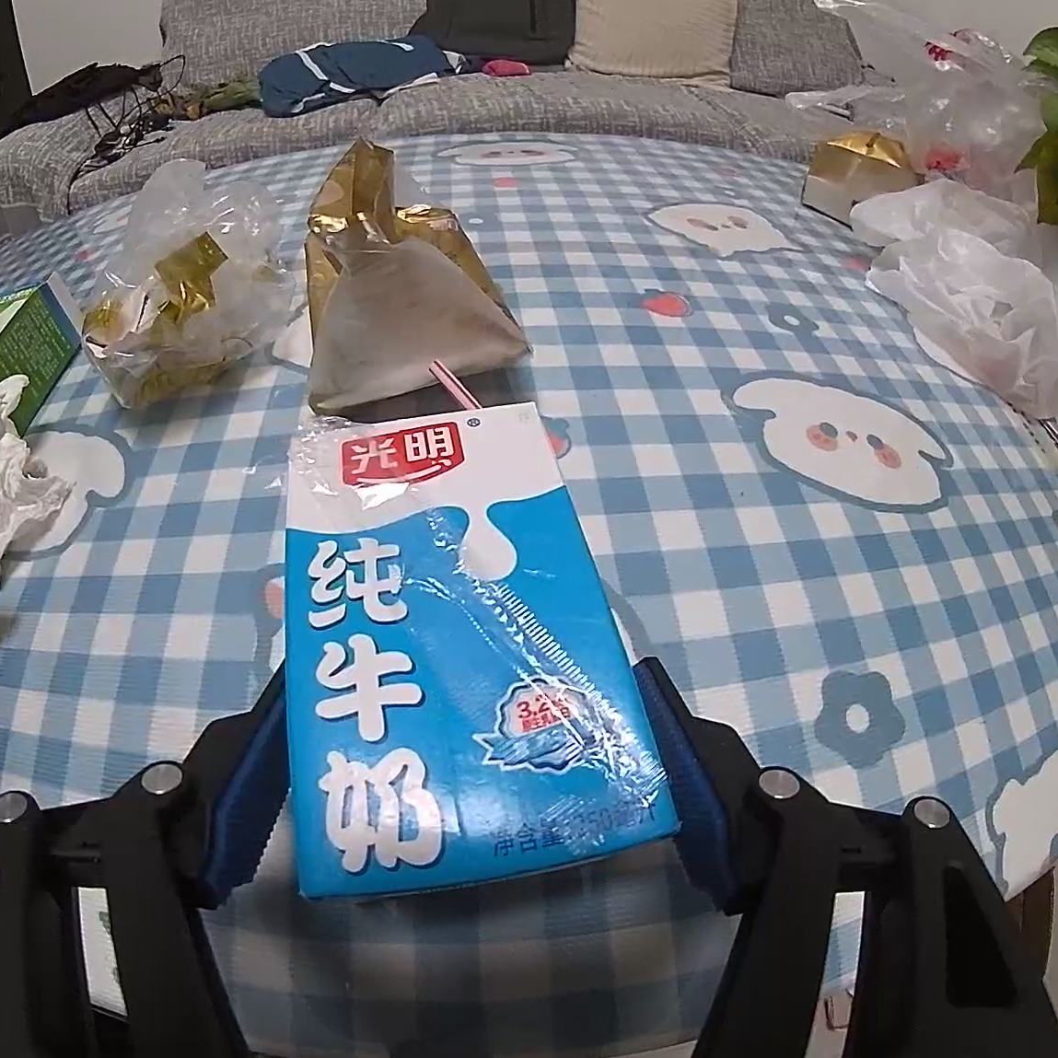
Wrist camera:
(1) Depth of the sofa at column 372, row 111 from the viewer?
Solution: 799 millimeters
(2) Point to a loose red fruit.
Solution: Not in frame
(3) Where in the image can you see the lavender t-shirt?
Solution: Not in frame
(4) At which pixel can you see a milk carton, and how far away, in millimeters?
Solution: column 446, row 645, 102 millimeters
